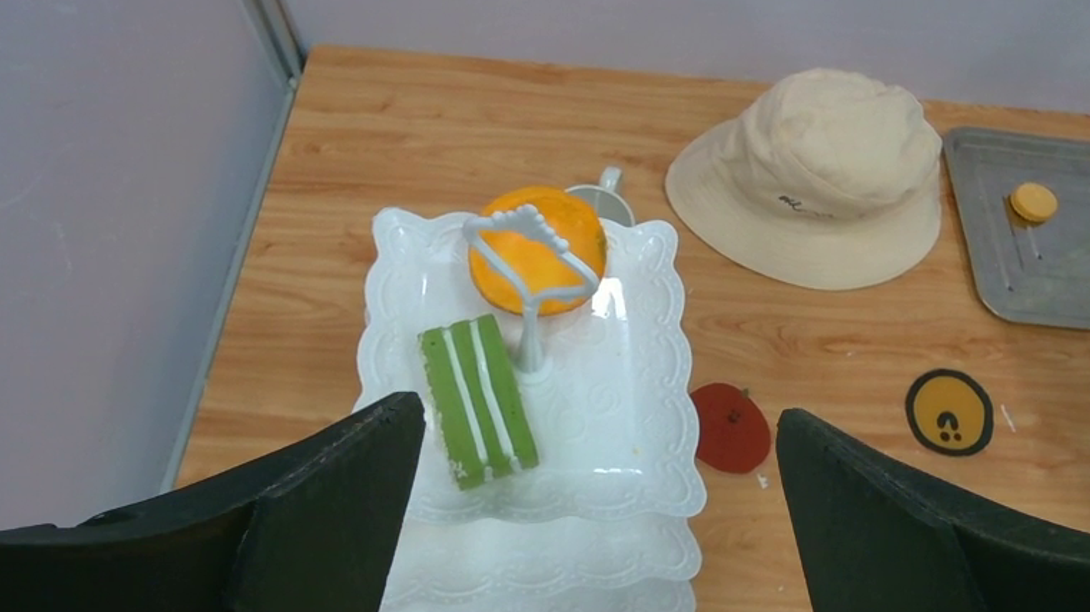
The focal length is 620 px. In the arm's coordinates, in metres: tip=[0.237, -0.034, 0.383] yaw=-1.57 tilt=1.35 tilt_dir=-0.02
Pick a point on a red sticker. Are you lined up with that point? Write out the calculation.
Red sticker: pixel (735, 433)
Spot straight below the gripper: (578, 514)
Gap right in the picture ≈ 0.145 m
Gap up in the picture ≈ 0.128 m
Picture right, in the arm's axes = (cos(yaw), sin(yaw)) = (cos(-1.57), sin(-1.57)) = (0.001, -1.000)
Picture up, in the arm's axes = (-sin(yaw), cos(yaw)) = (1.000, 0.001)
Move = gap right × picture right + gap up × picture up = 0.145 × (0.001, -1.000) + 0.128 × (1.000, 0.001) = (0.128, -0.145) m
New position = tip + move = (0.237, -0.034) + (0.128, -0.145) = (0.365, -0.179) m
Length of the move = √(0.128² + (-0.145)²) = 0.193 m
Lined up (within 0.02 m)? 0.193 ≥ 0.02, so no
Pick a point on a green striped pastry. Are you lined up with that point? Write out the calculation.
Green striped pastry: pixel (471, 375)
Spot straight below the gripper: (578, 514)
Gap right in the picture ≈ -0.046 m
Gap up in the picture ≈ 0.049 m
Picture right, in the arm's axes = (cos(yaw), sin(yaw)) = (cos(-1.57), sin(-1.57)) = (0.001, -1.000)
Picture up, in the arm's axes = (-sin(yaw), cos(yaw)) = (1.000, 0.001)
Move = gap right × picture right + gap up × picture up = -0.046 × (0.001, -1.000) + 0.049 × (1.000, 0.001) = (0.049, 0.046) m
New position = tip + move = (0.237, -0.034) + (0.049, 0.046) = (0.286, 0.012) m
Length of the move = √(0.049² + 0.046²) = 0.067 m
Lined up (within 0.02 m)? 0.067 ≥ 0.02, so no
